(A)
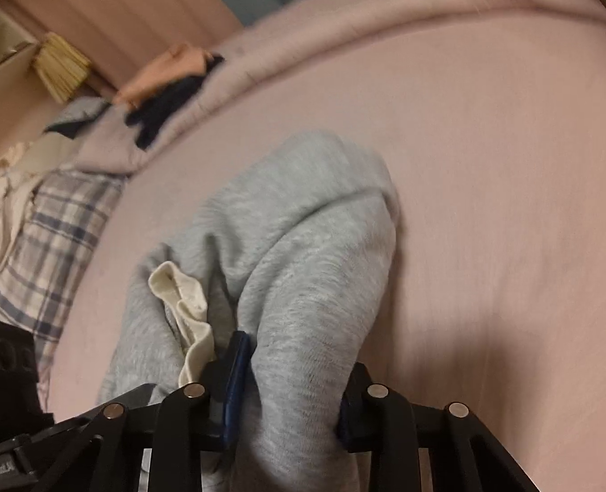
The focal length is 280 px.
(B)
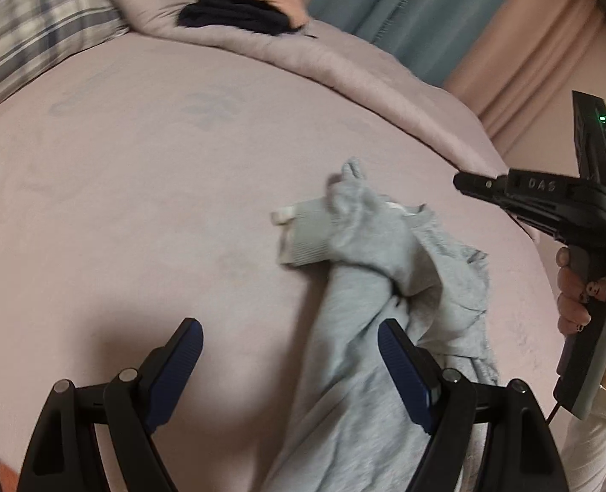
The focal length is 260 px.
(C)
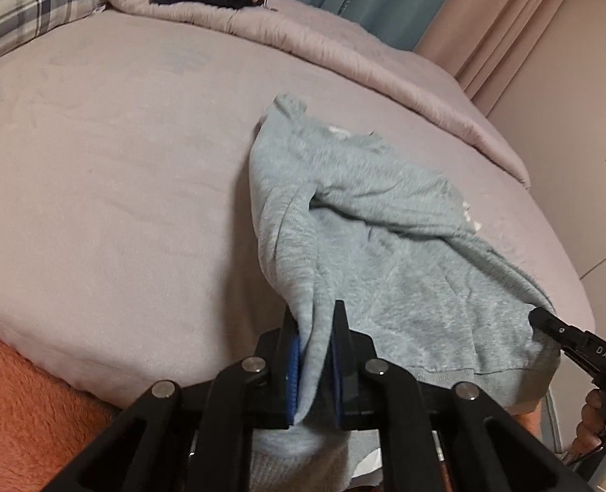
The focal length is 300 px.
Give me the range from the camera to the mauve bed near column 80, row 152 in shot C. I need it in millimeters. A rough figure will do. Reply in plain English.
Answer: The range from the camera to the mauve bed near column 80, row 152 in shot C is 213 millimetres.
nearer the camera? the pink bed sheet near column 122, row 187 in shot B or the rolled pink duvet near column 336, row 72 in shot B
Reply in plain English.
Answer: From the camera's viewpoint, the closer of the pink bed sheet near column 122, row 187 in shot B and the rolled pink duvet near column 336, row 72 in shot B is the pink bed sheet.
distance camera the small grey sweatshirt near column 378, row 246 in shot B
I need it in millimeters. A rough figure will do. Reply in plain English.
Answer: In camera coordinates, the small grey sweatshirt near column 378, row 246 in shot B has a depth of 215 millimetres.
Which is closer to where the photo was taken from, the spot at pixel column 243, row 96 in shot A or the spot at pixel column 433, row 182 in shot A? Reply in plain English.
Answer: Out of the spot at pixel column 243, row 96 in shot A and the spot at pixel column 433, row 182 in shot A, closest to the camera is the spot at pixel column 433, row 182 in shot A.
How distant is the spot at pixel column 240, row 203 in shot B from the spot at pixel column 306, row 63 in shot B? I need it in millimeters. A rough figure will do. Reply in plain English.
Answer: The spot at pixel column 306, row 63 in shot B and the spot at pixel column 240, row 203 in shot B sit about 458 millimetres from each other.
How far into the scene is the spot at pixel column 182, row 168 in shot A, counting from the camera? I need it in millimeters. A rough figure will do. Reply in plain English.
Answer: The spot at pixel column 182, row 168 in shot A lies at roughly 513 millimetres from the camera.
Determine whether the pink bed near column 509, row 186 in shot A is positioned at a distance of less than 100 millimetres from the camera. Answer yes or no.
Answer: No.
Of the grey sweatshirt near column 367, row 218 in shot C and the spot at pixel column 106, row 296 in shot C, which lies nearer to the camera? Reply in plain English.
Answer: Of the grey sweatshirt near column 367, row 218 in shot C and the spot at pixel column 106, row 296 in shot C, the one in front from the camera's view is the spot at pixel column 106, row 296 in shot C.
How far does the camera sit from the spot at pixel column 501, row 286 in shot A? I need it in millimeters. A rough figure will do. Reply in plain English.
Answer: The depth of the spot at pixel column 501, row 286 in shot A is 119 millimetres.
